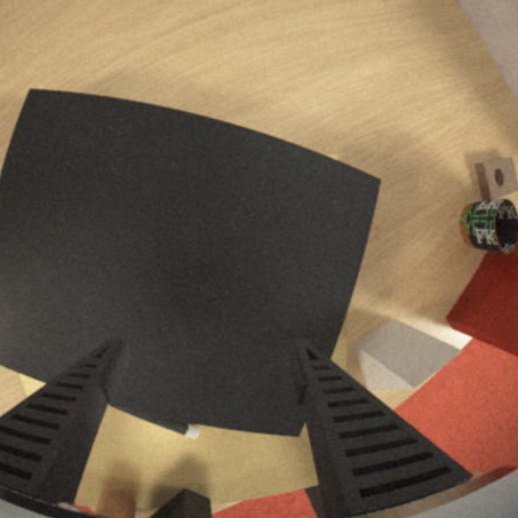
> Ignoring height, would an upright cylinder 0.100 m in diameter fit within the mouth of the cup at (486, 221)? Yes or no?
no
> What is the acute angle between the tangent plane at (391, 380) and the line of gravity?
0°
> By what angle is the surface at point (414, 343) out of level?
90°
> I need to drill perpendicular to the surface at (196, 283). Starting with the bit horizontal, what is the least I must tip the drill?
90°
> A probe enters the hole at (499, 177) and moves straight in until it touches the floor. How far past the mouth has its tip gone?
0.010 m
